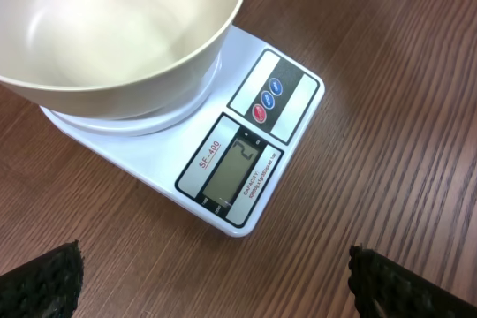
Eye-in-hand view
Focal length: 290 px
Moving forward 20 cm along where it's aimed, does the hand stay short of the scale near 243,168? no
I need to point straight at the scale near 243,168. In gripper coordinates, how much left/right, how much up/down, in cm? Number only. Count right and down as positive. (1.6, 2.5)
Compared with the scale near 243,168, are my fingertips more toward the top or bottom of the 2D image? bottom
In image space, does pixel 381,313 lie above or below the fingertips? below
